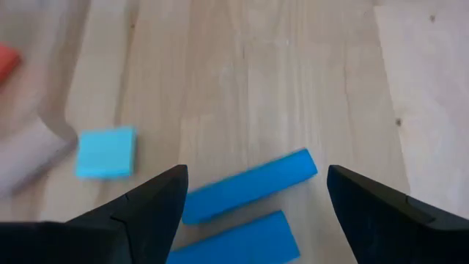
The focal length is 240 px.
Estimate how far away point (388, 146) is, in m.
0.144
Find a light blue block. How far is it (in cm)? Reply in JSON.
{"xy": [106, 146], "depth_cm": 14.7}
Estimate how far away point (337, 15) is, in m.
0.176
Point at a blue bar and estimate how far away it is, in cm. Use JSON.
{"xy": [258, 243], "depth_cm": 12.4}
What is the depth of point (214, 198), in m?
0.128
